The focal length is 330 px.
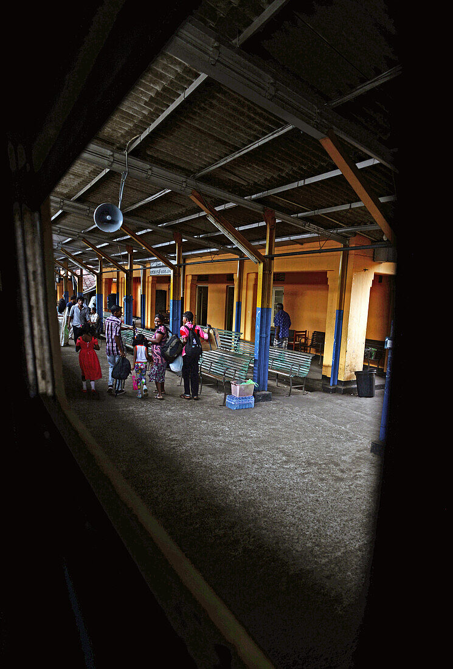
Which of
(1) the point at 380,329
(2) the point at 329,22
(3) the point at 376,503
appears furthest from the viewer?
(1) the point at 380,329

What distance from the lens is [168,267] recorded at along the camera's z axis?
12805 mm

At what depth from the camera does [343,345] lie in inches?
380

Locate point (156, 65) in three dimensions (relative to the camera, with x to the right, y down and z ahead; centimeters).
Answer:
(-86, -333, 410)

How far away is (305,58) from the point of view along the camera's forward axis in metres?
3.42

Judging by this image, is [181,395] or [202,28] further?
[181,395]

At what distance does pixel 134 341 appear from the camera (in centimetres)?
718

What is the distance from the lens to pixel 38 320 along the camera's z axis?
2.83 meters

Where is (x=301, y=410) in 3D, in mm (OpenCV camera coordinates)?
(1651, 1685, 7328)

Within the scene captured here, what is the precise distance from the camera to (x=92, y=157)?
6.17 metres

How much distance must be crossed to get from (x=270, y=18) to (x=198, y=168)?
3.76m

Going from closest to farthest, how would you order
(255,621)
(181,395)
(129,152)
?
(255,621), (129,152), (181,395)

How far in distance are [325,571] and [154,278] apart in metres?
19.8

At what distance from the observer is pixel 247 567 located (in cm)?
279

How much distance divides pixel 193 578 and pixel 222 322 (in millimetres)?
15852

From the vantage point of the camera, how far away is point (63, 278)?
89.6 ft

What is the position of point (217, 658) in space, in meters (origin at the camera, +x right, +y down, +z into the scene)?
(-0.02, 0.85, 0.87)

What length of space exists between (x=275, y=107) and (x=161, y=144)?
2.86 meters

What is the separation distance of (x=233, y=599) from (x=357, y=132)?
5204mm

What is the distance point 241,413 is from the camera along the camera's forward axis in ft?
22.5

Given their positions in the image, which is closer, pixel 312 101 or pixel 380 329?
pixel 312 101

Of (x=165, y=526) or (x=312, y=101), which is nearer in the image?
(x=165, y=526)

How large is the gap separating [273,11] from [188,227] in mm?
8956
